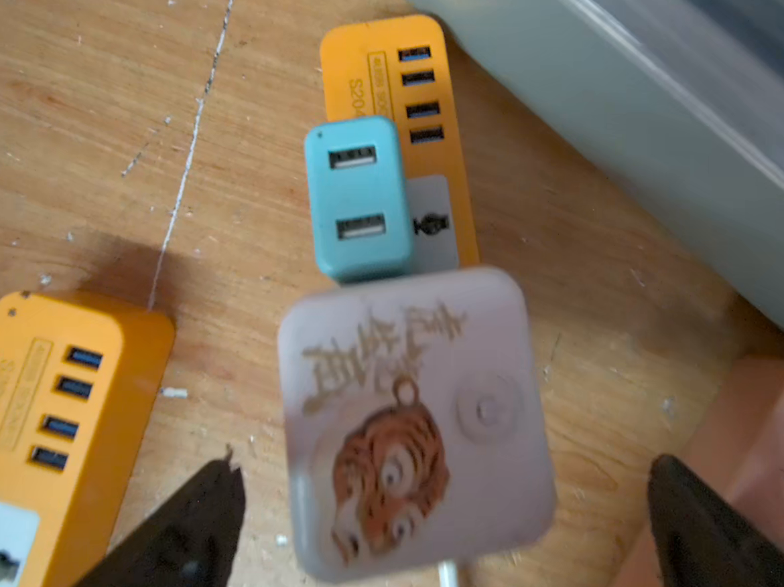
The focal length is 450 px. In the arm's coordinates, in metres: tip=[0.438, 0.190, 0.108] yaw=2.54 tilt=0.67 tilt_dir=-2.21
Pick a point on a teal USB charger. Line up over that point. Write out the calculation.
Teal USB charger: at (362, 228)
Spot straight below the gripper: (444, 484)
Offset right in the picture ≈ -0.021 m
Offset up in the picture ≈ 0.054 m
Picture right, in the arm's axes = (cos(yaw), sin(yaw)) = (cos(2.54), sin(2.54)) = (-0.824, 0.566)
Picture up, in the arm's axes = (-sin(yaw), cos(yaw)) = (-0.566, -0.824)
Move = offset right * picture right + offset up * picture up = -0.021 * (-0.824, 0.566) + 0.054 * (-0.566, -0.824) = (-0.013, -0.056) m
Target = tip + move = (0.438, 0.190) + (-0.013, -0.056) = (0.425, 0.134) m
Length of the move = sqrt((-0.013)^2 + (-0.056)^2) = 0.057 m
Lined up already (within 0.02 m)? 0.057 >= 0.02, so no
